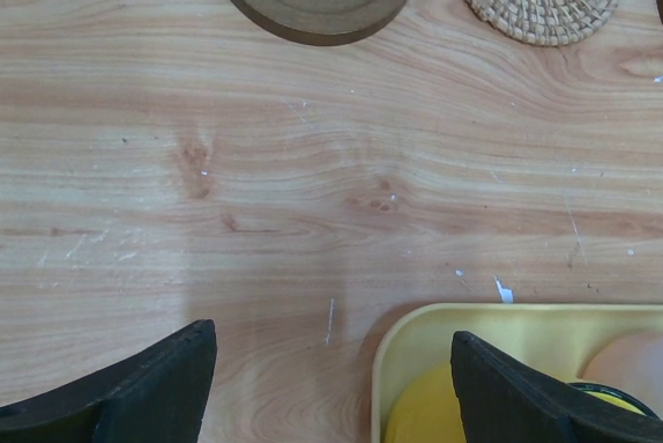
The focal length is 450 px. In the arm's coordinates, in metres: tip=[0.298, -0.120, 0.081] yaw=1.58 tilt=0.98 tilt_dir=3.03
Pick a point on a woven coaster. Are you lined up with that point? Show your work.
Woven coaster: pixel (533, 22)
Spot straight below the gripper: (308, 333)
Error right in the image ~ 0.115 m
Error up in the image ~ 0.166 m
Image right, in the arm's axes = (cos(yaw), sin(yaw)) = (cos(1.58), sin(1.58)) = (-0.009, 1.000)
Image up, in the arm's axes = (-sin(yaw), cos(yaw)) = (-1.000, -0.009)
Move = error right * image right + error up * image up = 0.115 * (-0.009, 1.000) + 0.166 * (-1.000, -0.009) = (-0.167, 0.114) m
New position = tip + move = (0.298, -0.120) + (-0.167, 0.114) = (0.131, -0.006) m
Distance to move = sqrt((-0.167)**2 + 0.114**2) = 0.202 m
Lined up (within 0.02 m)? 0.202 >= 0.02, so no
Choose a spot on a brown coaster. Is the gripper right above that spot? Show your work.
Brown coaster: pixel (307, 22)
Spot straight below the gripper: (308, 333)
Error right in the image ~ -0.007 m
Error up in the image ~ 0.147 m
Image right, in the arm's axes = (cos(yaw), sin(yaw)) = (cos(1.58), sin(1.58)) = (-0.009, 1.000)
Image up, in the arm's axes = (-sin(yaw), cos(yaw)) = (-1.000, -0.009)
Move = error right * image right + error up * image up = -0.007 * (-0.009, 1.000) + 0.147 * (-1.000, -0.009) = (-0.147, -0.008) m
New position = tip + move = (0.298, -0.120) + (-0.147, -0.008) = (0.151, -0.128) m
Distance to move = sqrt((-0.147)**2 + (-0.008)**2) = 0.147 m
Lined up (within 0.02 m)? 0.147 >= 0.02, so no
